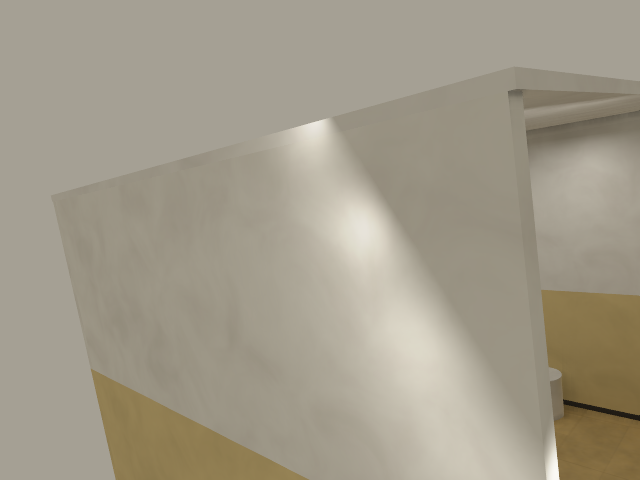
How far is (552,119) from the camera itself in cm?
287.4

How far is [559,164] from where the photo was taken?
407.6 centimetres

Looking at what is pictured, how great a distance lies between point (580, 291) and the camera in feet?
13.650

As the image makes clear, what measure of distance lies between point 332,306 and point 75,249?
2605mm

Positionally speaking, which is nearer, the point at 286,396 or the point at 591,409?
the point at 286,396

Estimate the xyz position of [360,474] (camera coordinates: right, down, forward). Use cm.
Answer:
(14.8, 85.6, 174.5)

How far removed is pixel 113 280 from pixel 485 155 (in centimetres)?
263.8

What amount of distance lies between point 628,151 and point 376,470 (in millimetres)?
3338

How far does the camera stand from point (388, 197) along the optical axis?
4.614 feet

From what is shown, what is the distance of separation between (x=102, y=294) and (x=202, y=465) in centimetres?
136.4

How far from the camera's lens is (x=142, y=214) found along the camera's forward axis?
259.8 centimetres

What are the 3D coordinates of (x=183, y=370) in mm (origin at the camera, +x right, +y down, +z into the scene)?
(-749, 716, 2625)

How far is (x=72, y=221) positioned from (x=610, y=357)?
446.2 cm

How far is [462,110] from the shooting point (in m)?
1.192

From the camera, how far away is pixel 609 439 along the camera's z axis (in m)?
3.850

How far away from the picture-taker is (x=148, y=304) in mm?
2781

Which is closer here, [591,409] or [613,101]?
[613,101]

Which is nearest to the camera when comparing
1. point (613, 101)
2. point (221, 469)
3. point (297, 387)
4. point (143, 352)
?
point (297, 387)

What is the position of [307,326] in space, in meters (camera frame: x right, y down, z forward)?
(-0.047, 0.324, 1.791)

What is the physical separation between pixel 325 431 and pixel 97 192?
2.094 m

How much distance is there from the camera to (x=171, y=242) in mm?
2426

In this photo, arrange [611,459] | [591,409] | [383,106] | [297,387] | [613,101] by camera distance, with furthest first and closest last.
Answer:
1. [591,409]
2. [611,459]
3. [613,101]
4. [297,387]
5. [383,106]

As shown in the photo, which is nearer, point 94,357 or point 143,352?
point 143,352
